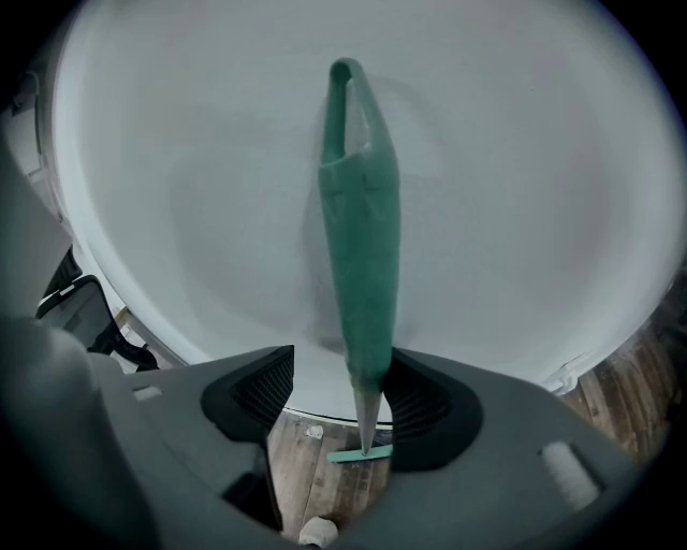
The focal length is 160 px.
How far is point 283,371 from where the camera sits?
72 millimetres

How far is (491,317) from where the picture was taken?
7.0cm

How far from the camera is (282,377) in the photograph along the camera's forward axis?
0.233ft
